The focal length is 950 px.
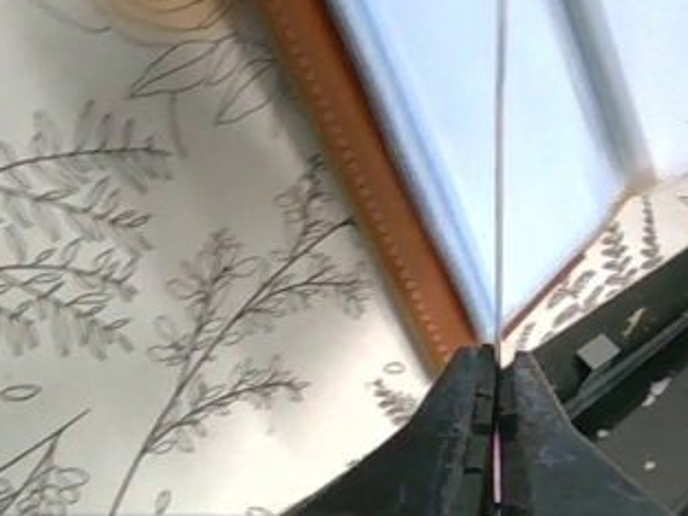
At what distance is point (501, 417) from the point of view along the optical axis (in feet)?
0.36

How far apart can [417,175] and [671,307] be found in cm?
13.5

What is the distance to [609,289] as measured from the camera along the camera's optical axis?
259 millimetres

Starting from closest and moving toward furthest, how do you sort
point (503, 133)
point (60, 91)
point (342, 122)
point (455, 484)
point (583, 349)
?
1. point (455, 484)
2. point (60, 91)
3. point (342, 122)
4. point (503, 133)
5. point (583, 349)

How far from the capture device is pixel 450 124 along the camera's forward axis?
0.675 feet

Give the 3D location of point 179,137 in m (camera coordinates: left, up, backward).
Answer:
(0.029, 0.022, -0.178)

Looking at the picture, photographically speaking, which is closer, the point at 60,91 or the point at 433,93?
the point at 60,91

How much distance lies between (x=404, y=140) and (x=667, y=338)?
5.46 inches

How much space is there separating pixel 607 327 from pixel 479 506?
0.20 metres

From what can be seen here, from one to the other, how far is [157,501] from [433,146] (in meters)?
0.09

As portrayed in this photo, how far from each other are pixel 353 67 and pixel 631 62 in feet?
0.27

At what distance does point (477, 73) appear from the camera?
209mm

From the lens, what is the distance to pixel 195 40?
7.06 inches

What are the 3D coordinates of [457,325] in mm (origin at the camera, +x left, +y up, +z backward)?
(-26, -15, -214)

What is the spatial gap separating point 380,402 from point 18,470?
76 millimetres

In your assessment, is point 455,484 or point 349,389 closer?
point 455,484

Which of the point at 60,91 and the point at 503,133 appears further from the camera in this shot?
the point at 503,133

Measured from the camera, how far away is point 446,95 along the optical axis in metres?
0.20

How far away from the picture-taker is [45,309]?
0.541 ft

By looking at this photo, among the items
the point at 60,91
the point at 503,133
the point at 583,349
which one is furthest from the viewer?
the point at 583,349

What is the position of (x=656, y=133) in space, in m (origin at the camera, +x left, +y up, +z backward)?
(-0.082, 0.033, -0.239)

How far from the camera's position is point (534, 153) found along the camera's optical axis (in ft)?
0.73

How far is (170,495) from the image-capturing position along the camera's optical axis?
180 millimetres
